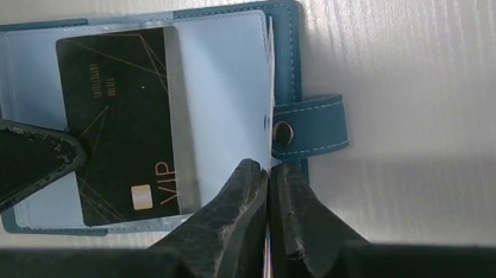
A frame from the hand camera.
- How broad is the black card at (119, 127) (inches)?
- About 1.8 inches.
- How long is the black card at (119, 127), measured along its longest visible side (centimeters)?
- About 8.3 centimeters.
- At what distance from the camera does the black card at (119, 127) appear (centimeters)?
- About 20.7 centimeters.
